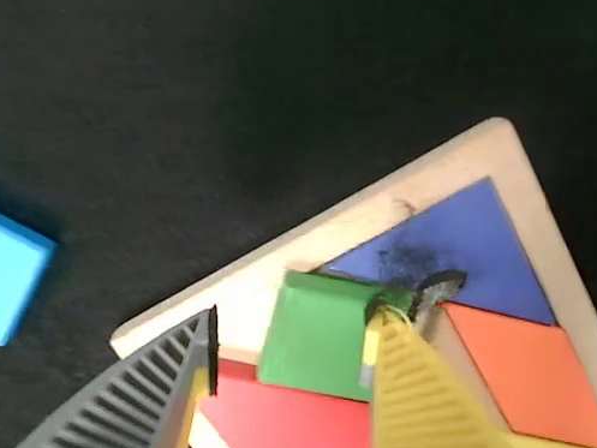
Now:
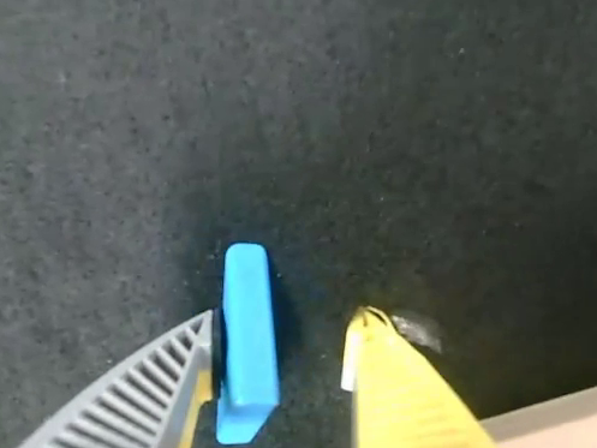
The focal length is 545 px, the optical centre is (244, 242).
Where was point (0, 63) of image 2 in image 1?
out of view
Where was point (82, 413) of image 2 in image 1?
on the gripper
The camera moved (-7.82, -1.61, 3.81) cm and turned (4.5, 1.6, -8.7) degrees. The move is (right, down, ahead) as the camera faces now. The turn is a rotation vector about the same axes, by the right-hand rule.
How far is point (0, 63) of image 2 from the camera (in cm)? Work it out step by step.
Same point in image 1: out of view, so can't triangulate
Depth by eye ≈ 10.7 cm
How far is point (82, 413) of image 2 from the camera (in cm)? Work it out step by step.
Same point in image 1: it moves with the camera, so can't triangulate
Depth by eye ≈ 9.1 cm
